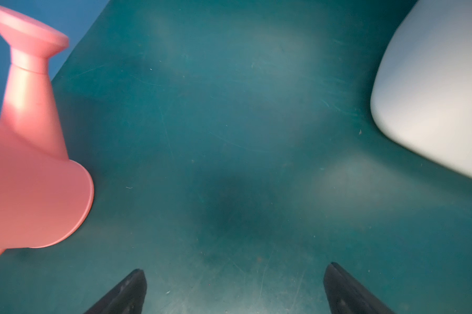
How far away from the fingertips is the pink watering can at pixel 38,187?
about 17.3 centimeters
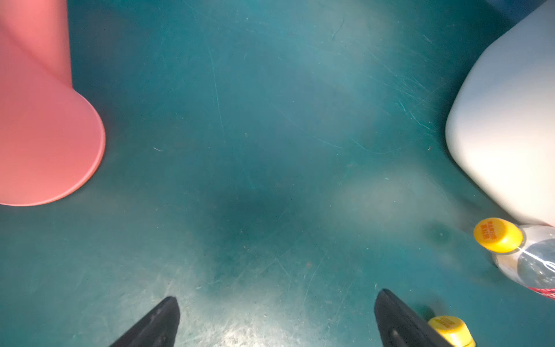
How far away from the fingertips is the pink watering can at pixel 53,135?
about 16.0 centimeters
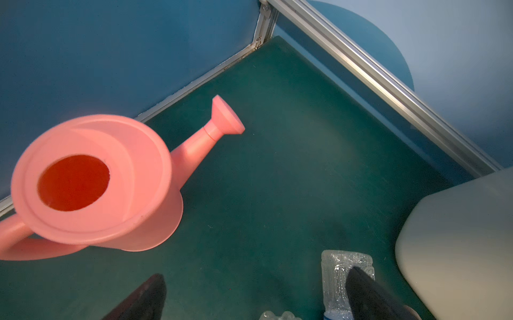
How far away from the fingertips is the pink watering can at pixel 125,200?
about 9.8 centimeters
